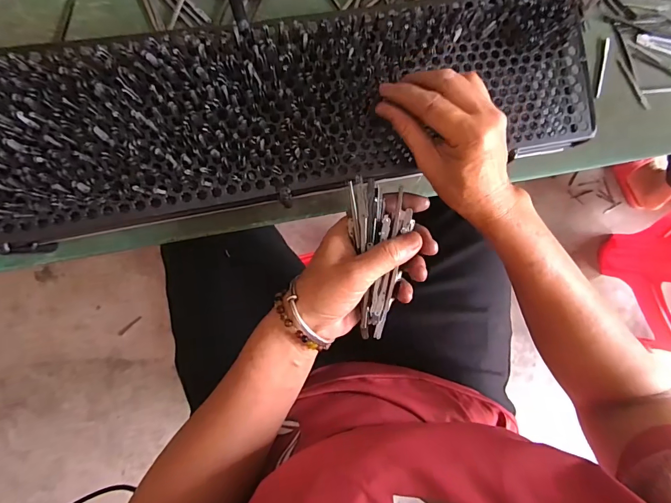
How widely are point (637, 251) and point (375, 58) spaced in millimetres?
1010

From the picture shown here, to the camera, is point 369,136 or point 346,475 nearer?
point 346,475

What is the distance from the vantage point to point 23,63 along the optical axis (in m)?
0.295

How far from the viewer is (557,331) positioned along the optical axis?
12.21 inches

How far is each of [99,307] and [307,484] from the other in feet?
2.952

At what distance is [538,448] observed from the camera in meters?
0.258

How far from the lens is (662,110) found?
416mm

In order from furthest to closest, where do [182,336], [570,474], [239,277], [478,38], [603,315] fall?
[239,277] > [182,336] > [478,38] > [603,315] > [570,474]

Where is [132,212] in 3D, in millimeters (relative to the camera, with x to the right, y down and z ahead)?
(-158, -31, 318)

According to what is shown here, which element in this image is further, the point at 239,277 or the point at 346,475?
the point at 239,277

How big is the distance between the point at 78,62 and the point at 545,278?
1.281 ft

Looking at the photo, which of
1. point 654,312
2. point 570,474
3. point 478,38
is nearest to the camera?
point 570,474

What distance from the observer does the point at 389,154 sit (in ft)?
1.073

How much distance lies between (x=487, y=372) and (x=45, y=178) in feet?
1.510

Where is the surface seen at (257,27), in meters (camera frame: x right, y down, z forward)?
(-0.075, -0.222, 0.386)

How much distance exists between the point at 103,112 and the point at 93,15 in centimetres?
14.9

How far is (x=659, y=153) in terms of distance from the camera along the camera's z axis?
43.4 centimetres

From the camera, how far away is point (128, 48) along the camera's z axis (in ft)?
0.986

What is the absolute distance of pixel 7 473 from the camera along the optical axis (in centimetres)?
105.2

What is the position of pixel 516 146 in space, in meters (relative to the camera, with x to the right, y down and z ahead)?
(0.170, -0.098, 0.336)

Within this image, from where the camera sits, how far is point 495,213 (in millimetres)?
286

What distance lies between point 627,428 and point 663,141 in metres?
0.361

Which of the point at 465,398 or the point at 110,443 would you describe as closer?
the point at 465,398
